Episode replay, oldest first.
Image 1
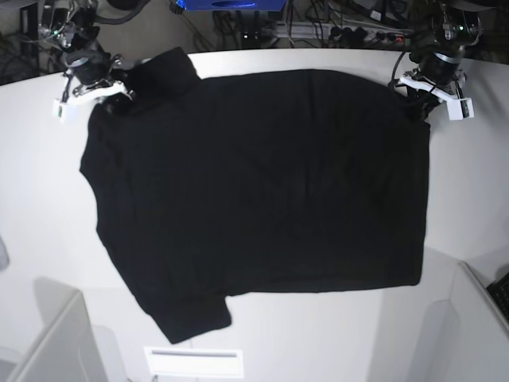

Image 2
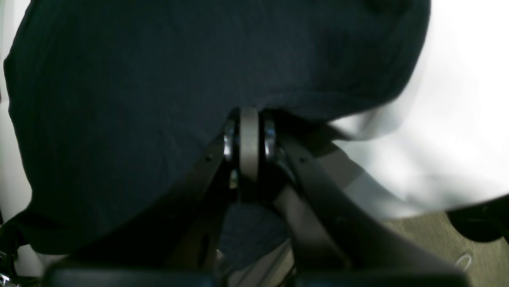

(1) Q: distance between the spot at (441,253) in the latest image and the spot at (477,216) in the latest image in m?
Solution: about 0.176 meters
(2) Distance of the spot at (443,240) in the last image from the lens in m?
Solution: about 0.736 meters
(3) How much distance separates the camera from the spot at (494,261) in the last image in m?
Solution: about 0.678 meters
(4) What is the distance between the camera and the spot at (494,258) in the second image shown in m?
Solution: about 0.678 meters
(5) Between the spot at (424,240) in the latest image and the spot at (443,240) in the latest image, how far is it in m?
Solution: about 0.056 meters
